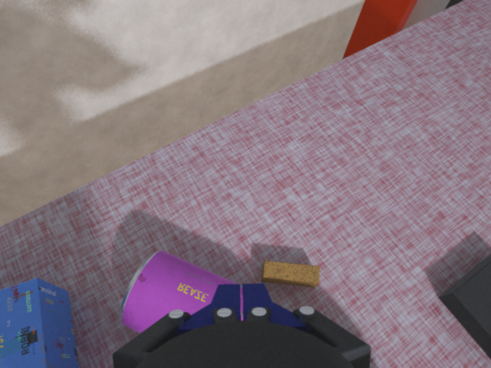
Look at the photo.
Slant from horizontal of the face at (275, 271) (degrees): 0 deg
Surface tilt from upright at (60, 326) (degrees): 0 deg
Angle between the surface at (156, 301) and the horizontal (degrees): 15 deg
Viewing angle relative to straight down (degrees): 28 deg
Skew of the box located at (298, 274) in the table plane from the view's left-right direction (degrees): 5 deg
